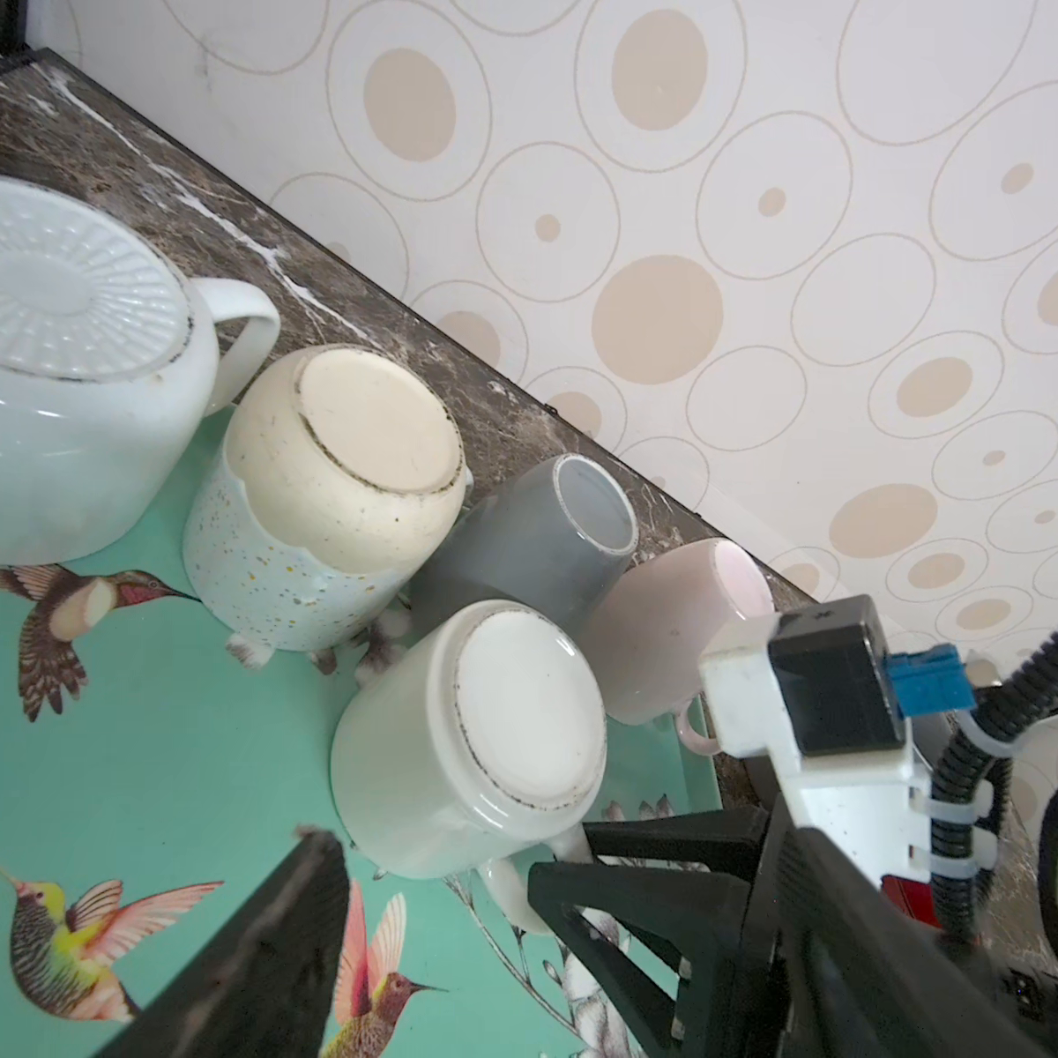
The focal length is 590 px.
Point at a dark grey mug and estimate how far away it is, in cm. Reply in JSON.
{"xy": [541, 545], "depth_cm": 25.3}
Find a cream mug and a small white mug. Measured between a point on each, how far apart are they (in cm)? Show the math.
Cream mug: pixel (330, 497), depth ≈ 19.5 cm
Small white mug: pixel (471, 743), depth ≈ 19.0 cm
Offset across the image ≈ 8.8 cm
Depth offset = 19.5 - 19.0 = 0.5 cm
Total distance = √(offset across the image² + depth offset²) = √(8.8² + 0.5²) = 8.8 cm
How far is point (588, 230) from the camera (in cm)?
43.1
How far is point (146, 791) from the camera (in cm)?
19.9
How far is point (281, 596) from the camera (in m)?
0.221
